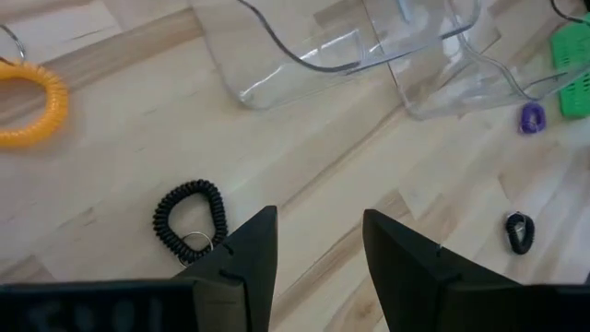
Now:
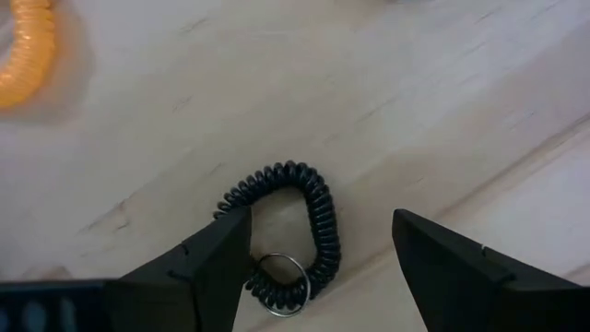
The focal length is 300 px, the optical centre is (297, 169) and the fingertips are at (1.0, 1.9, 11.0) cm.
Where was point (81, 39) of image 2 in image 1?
[83, 112]
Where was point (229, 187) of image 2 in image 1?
[164, 194]
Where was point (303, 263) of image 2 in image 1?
[209, 237]
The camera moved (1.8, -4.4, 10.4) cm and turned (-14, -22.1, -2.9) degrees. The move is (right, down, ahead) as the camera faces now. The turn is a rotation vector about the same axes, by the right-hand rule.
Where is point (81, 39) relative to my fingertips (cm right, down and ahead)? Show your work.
Same point in image 1: (83, 112)
Lens distortion: small
Without the rotation = (83, 112) rotated by (14, 22.1, 2.9) degrees = (221, 40)
Disparity in x = 221 - 81 = 140 px
Pixels from centre = 221 - 297 = -76 px
Depth = (focal length * move right - pixels from centre * move ahead) / disparity = (300 * 1.8 - (-76) * 10.4) / 140 = (540 - (-790.4)) / 140 = 1330.4 / 140 = 9.5 cm
Right of the camera ≈ -7.0 cm
Down from the camera ≈ -4.2 cm
Offset = (right, down, depth) - fingertips = (-7.0, -4.2, 9.5) - (1.0, 1.9, 11.0) = (-8.0, -6.1, -1.5) cm
Would the fingertips close on that exact spot? no
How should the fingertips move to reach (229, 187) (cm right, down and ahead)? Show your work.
Same point in image 1: (164, 194)
Lens distortion: small
Without the rotation = (164, 194) rotated by (14, 22.1, 2.9) degrees = (288, 117)
Disparity in y = 117 - 187 = -70 px
Pixels from centre = 117 - 169 = -52 px
Depth = (focal length * move down - pixels from centre * move ahead) / disparity = (300 * (-4.4) - (-52) * 10.4) / (-70) = (-1320 - (-540.8)) / (-70) = -779.2 / (-70) = 11.1 cm
Right of the camera = (x - centre x) * depth / focal length = (229 - 297) * 11.1 / 300 = -2.5 cm
Down from the camera = (y - centre y) * depth / focal length = (187 - 169) * 11.1 / 300 = 0.7 cm
Offset = (right, down, depth) - fingertips = (-2.5, 0.7, 11.1) - (1.0, 1.9, 11.0) = (-3.5, -1.2, 0.1) cm
Would the fingertips close on that exact spot? maybe
